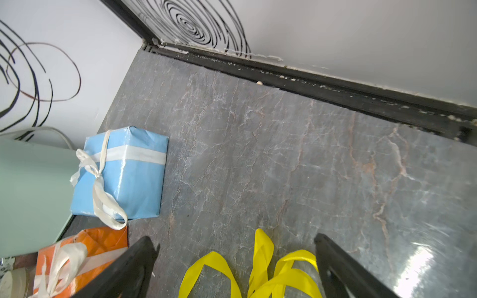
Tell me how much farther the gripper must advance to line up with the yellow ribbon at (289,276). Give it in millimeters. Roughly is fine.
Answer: Close to 39 mm.
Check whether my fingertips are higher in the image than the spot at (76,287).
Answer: Yes.
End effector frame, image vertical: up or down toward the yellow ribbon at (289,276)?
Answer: Camera frame says down.
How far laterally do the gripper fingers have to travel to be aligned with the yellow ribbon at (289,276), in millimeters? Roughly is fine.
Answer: About 58 mm right, I think.
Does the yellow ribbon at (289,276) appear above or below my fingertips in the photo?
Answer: The yellow ribbon at (289,276) appears below the fingertips in the photo.
